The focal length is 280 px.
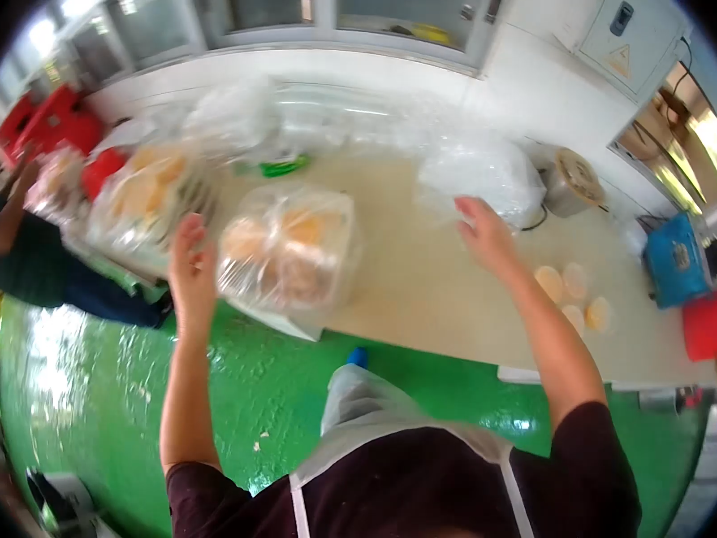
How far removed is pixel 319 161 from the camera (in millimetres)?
633

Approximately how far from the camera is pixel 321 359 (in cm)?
127.6

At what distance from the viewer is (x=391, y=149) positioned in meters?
0.60

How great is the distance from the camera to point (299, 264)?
17.03 inches

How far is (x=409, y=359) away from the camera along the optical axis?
115.3cm

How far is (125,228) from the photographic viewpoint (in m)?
0.40

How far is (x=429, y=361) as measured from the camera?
3.772 ft

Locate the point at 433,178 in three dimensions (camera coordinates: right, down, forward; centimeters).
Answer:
(17.0, -20.7, 58.9)

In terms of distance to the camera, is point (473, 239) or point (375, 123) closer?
point (473, 239)

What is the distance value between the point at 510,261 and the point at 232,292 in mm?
446

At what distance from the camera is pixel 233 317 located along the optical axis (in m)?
1.29

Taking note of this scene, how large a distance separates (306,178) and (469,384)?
3.730 feet

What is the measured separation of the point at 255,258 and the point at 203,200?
0.903 feet

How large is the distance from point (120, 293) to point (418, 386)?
1.87 metres

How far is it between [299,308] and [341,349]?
0.92 metres

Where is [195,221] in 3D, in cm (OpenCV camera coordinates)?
(-21.5, -6.4, 31.3)

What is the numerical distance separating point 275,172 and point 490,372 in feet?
4.20

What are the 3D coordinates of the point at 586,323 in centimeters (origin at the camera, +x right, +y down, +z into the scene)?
(60.1, 13.6, 52.8)

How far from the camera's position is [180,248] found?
27.3 cm
